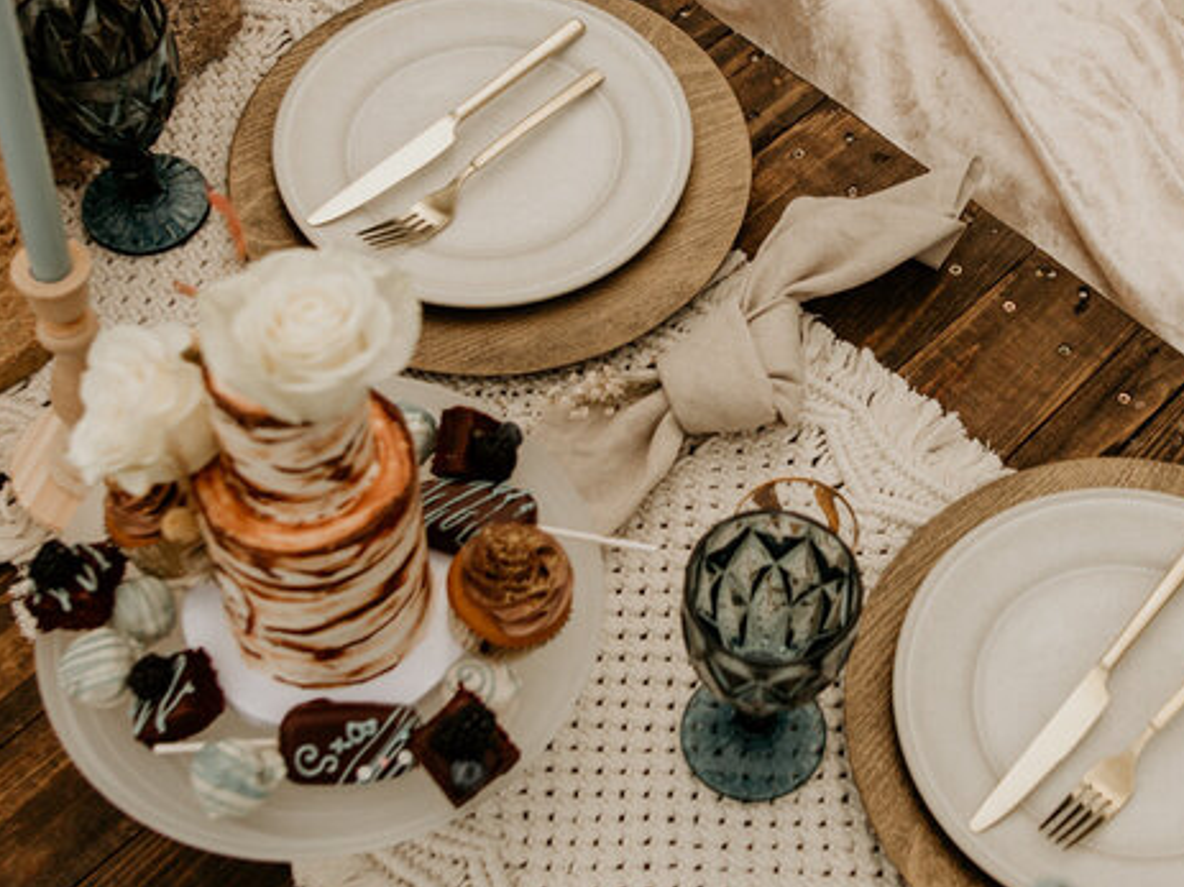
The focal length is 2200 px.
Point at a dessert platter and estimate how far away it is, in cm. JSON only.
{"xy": [379, 714], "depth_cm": 104.1}
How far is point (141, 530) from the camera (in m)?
1.045
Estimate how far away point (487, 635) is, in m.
1.072
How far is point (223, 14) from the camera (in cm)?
135.8
